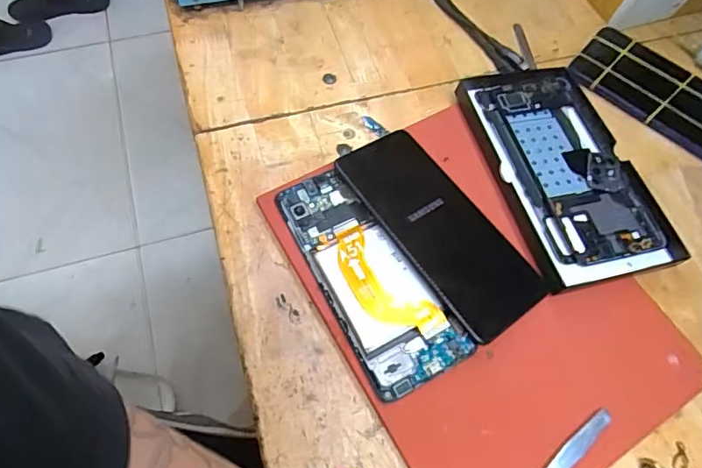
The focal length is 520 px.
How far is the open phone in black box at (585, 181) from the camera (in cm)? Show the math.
Endpoints: (521, 72), (621, 277)
True size ≈ 17.1 cm
Size in pixels = √((621 − 521)² + (277 − 72)²) = 228 px
Distance = focal length × true size / size in pixels = 520 × 17.1 / 228 = 39.0 cm
